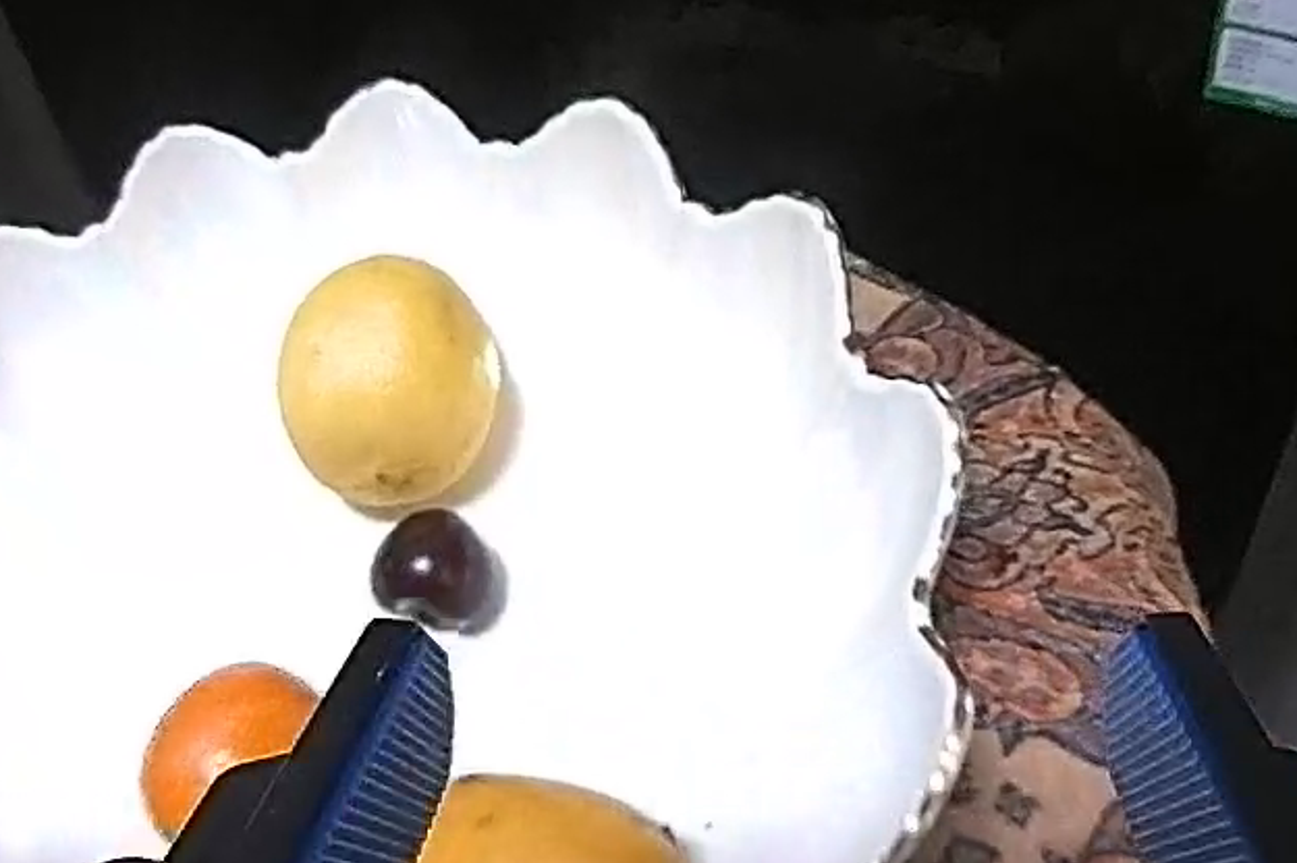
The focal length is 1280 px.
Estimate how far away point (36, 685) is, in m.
0.27
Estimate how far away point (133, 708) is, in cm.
27.0
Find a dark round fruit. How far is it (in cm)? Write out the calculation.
Position in the image: (428, 571)
Edge pixels: (379, 547), (498, 590)
Span in the image = sqrt((498 - 379)**2 + (590 - 547)**2) = 127 px
Real span ~ 2.9 cm
Depth = focal length * real span / span in the image = 1280 * 2.9 / 127 = 29.2 cm
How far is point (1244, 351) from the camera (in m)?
0.40
